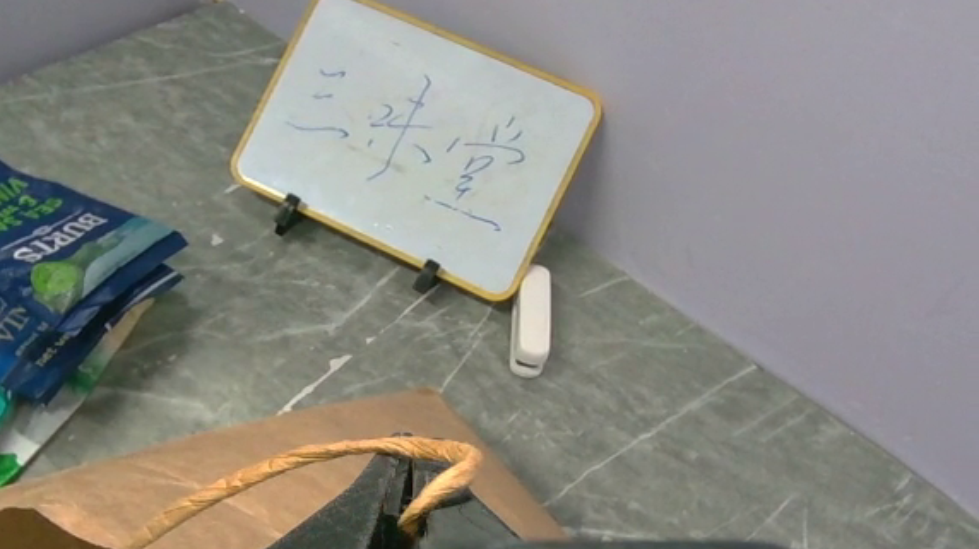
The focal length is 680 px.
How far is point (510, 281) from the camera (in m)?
0.61
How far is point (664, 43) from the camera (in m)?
0.54
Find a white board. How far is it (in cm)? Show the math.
Pixel: (428, 146)
Edges: (276, 73), (555, 204)
Apparent size = √((555 - 276)² + (204 - 73)²) = 308 px
Real size ≈ 29.5 cm
Depth = focal length · real size / apparent size = 680 · 29.5 / 308 = 65.1 cm
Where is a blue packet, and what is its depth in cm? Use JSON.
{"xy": [60, 252], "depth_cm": 48.9}
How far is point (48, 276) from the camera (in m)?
0.47
